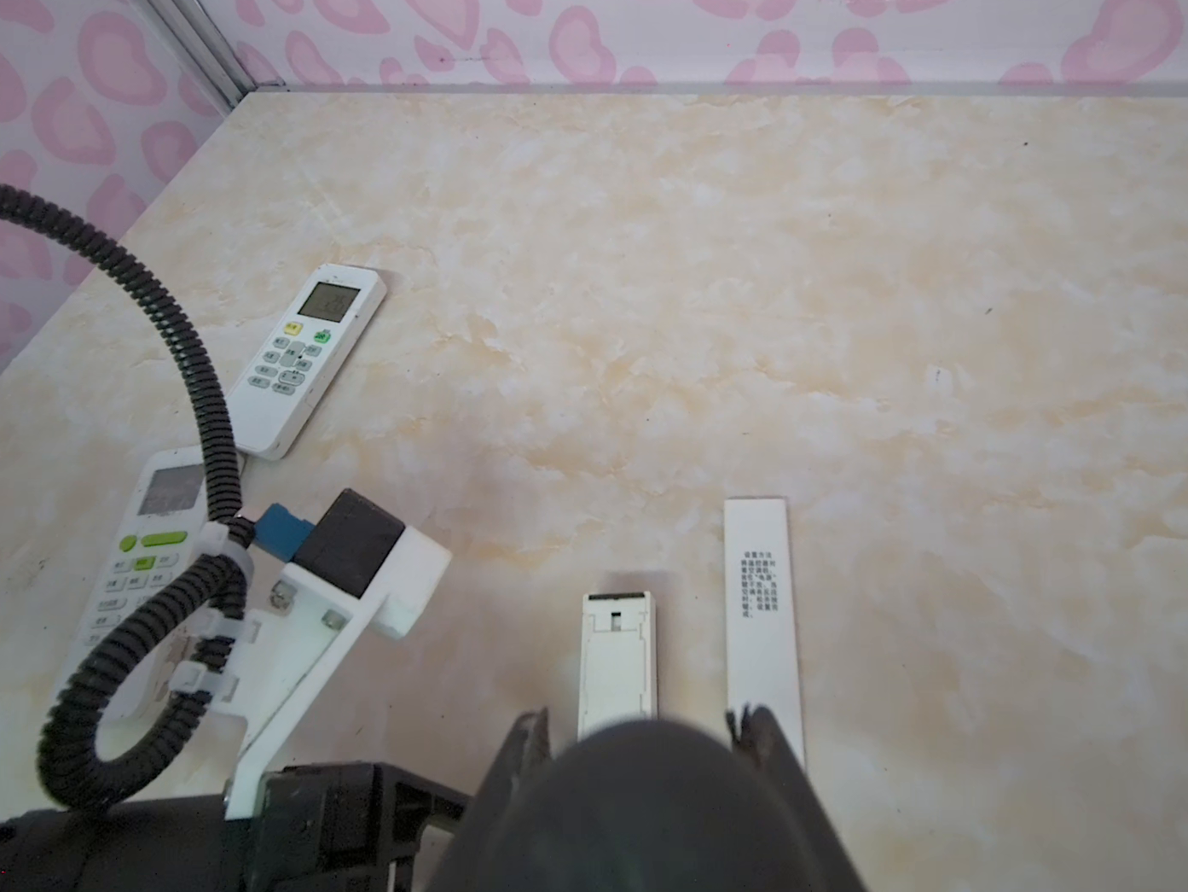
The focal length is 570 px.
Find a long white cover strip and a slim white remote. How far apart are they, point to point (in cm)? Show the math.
Long white cover strip: at (762, 615), depth ≈ 24.7 cm
Slim white remote: at (617, 659), depth ≈ 23.3 cm
Offset across the image ≈ 6.3 cm
Depth offset = 24.7 - 23.3 = 1.4 cm
Straight-line distance = √(offset across the image² + depth offset²) = √(6.3² + 1.4²) = 6.5 cm
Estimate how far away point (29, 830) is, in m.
0.136
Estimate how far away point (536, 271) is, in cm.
37.8
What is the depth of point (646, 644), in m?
0.235
